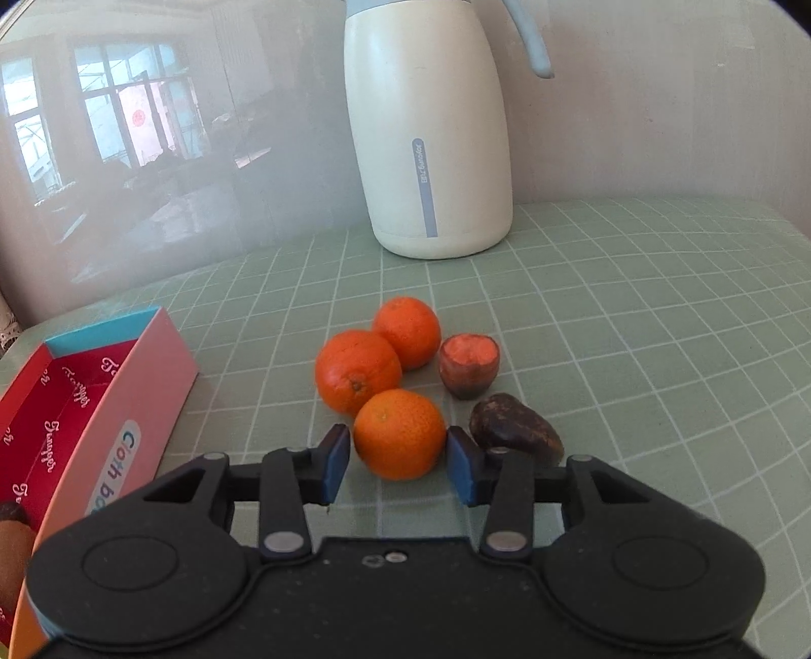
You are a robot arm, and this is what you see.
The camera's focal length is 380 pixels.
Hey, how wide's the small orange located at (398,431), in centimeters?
3.1 cm

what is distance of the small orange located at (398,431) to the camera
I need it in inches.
4.7 in

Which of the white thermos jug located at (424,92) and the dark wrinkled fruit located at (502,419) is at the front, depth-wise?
The dark wrinkled fruit

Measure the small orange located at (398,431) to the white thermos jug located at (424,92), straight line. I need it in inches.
8.7 in

